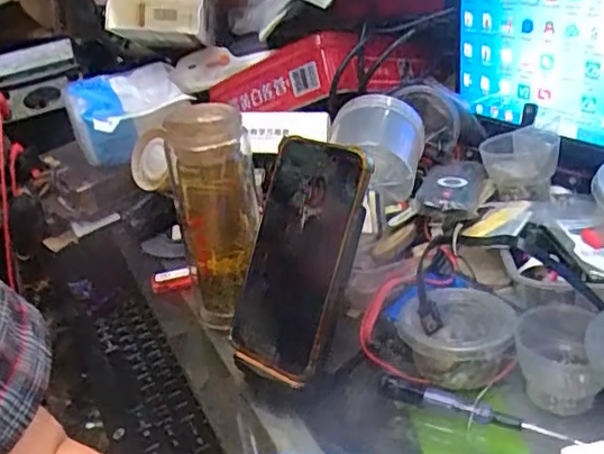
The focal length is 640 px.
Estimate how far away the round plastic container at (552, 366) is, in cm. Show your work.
Edge pixels: (558, 304), (558, 415)
Real span ≈ 7.5 cm
Apparent span = 415 − 304 = 111 px
Distance from the camera = focal length × real span / apparent span = 640 × 7.5 / 111 = 43.2 cm
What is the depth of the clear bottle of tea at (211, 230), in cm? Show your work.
Edge pixels: (186, 107), (230, 329)
Real span ≈ 18.2 cm
Apparent span = √((230 − 186)² + (329 − 107)²) = 226 px
Distance from the camera = focal length × real span / apparent span = 640 × 18.2 / 226 = 51.5 cm
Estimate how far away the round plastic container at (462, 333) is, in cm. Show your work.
Edge pixels: (395, 324), (516, 324)
Real span ≈ 8.7 cm
Apparent span = 516 − 395 = 121 px
Distance from the camera = focal length × real span / apparent span = 640 × 8.7 / 121 = 46.0 cm
